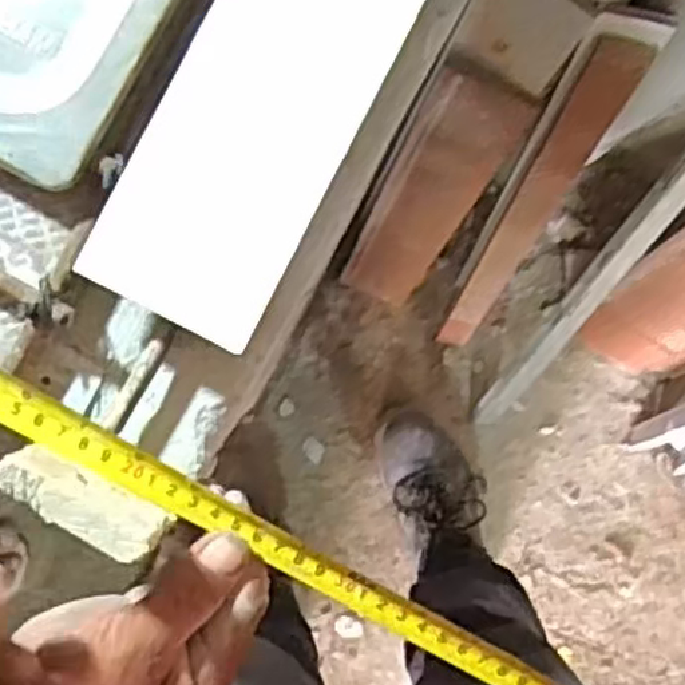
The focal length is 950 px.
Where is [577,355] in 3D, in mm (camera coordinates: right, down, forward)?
(316, 17, 1274)

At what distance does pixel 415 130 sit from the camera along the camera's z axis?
835 mm

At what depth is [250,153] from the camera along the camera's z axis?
0.37 m

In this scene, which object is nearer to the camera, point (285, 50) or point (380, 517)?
point (285, 50)

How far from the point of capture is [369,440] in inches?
49.05

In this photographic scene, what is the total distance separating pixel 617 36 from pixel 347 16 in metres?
0.35

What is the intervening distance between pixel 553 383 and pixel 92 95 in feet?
3.28

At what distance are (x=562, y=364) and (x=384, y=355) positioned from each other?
0.805 ft

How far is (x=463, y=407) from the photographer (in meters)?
1.27

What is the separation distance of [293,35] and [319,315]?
0.88 meters

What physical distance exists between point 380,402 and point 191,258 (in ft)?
2.92

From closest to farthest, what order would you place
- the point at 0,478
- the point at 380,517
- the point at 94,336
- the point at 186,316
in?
the point at 0,478 < the point at 186,316 < the point at 94,336 < the point at 380,517

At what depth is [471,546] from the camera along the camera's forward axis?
1.14 meters

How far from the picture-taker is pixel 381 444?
1.24m

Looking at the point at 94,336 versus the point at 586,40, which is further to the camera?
the point at 586,40

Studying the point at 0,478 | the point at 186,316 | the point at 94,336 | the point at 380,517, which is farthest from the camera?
the point at 380,517

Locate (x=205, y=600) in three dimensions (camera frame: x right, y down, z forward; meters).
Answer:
(-0.055, 0.103, 0.382)

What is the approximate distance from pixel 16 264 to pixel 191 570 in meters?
0.14

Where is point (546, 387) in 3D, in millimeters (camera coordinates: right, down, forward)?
(276, 61, 1282)

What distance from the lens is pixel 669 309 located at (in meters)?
1.11

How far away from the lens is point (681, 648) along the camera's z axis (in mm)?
1288

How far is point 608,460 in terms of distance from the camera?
50.62 inches

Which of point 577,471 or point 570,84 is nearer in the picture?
point 570,84
